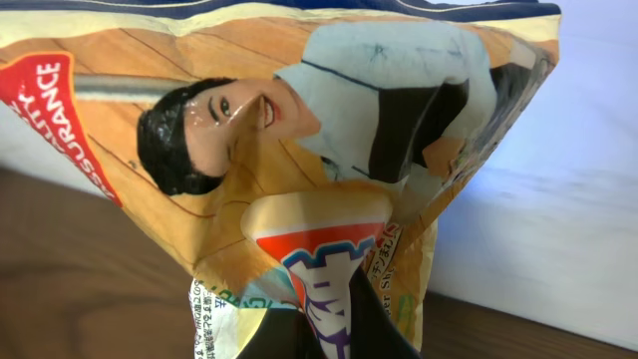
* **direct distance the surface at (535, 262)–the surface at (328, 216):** 245 mm
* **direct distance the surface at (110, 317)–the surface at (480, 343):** 288 mm
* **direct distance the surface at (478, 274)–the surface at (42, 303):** 348 mm
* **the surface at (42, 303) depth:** 257 mm
